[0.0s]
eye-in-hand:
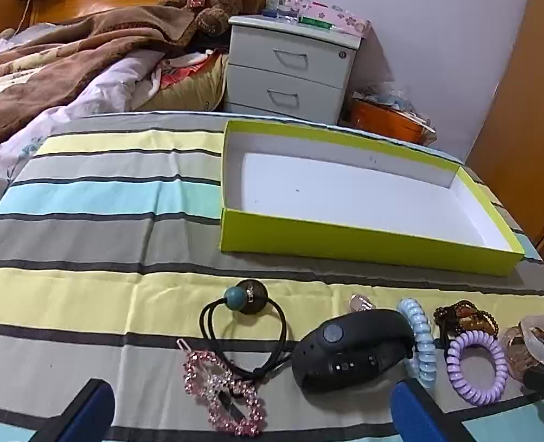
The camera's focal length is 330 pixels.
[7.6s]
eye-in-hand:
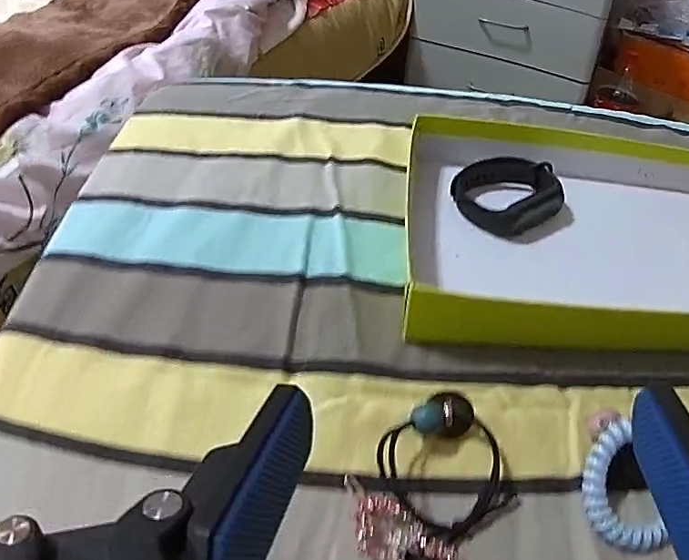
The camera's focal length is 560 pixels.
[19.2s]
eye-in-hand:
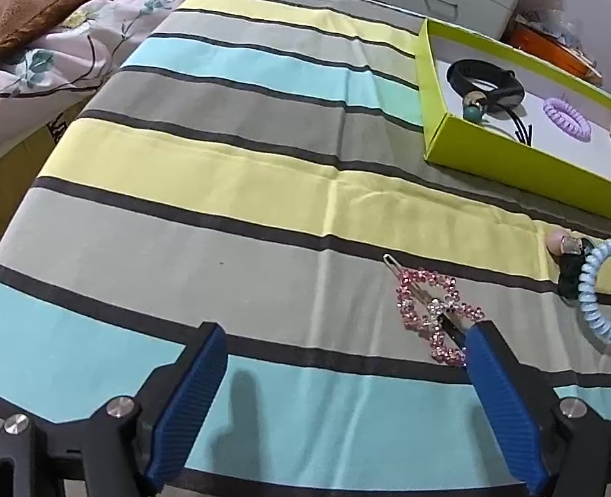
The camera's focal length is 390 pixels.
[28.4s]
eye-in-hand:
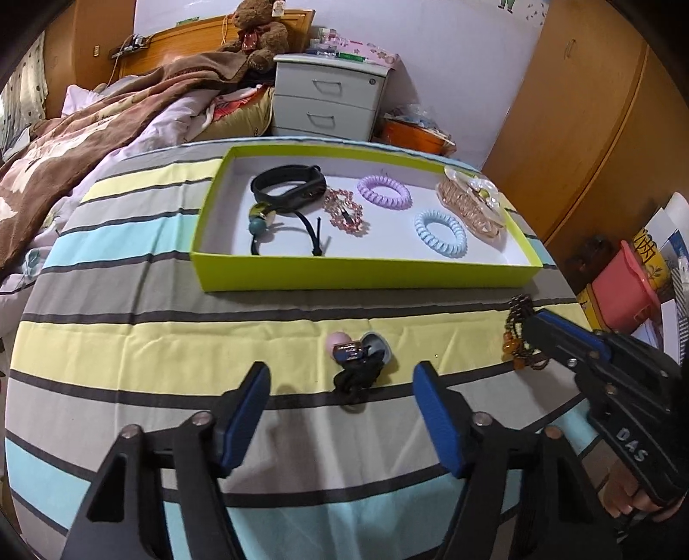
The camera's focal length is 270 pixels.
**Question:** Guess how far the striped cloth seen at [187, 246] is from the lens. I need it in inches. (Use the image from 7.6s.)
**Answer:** 11.5 inches

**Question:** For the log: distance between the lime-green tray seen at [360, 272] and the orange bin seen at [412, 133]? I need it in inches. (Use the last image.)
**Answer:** 44.7 inches

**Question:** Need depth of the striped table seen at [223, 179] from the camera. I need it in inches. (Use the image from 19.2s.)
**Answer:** 7.2 inches

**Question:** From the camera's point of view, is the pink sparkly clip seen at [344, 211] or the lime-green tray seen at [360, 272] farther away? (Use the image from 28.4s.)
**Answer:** the pink sparkly clip

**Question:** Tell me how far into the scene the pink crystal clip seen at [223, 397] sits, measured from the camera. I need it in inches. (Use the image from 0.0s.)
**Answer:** 5.6 inches

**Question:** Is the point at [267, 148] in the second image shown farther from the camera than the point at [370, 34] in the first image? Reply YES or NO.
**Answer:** NO

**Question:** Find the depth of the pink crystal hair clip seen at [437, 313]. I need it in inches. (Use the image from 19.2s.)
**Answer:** 6.3 inches

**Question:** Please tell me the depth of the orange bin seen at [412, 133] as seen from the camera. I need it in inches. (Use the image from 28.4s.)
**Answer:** 38.9 inches

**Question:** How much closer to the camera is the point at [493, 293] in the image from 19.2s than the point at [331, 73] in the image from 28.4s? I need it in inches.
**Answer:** 19.5 inches

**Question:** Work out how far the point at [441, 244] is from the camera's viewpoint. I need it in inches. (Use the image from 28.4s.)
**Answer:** 8.2 inches

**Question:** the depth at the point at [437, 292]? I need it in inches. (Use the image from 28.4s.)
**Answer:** 7.4 inches

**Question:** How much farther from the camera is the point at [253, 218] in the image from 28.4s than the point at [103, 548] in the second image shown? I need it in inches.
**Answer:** 4.0 inches

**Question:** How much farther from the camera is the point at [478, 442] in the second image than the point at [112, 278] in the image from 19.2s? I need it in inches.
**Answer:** 2.8 inches

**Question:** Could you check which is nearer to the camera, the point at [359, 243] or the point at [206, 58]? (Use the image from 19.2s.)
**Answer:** the point at [359, 243]

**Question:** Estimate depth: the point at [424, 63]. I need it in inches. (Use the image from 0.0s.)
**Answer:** 48.4 inches

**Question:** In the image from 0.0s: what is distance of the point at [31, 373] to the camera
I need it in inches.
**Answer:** 5.0 inches

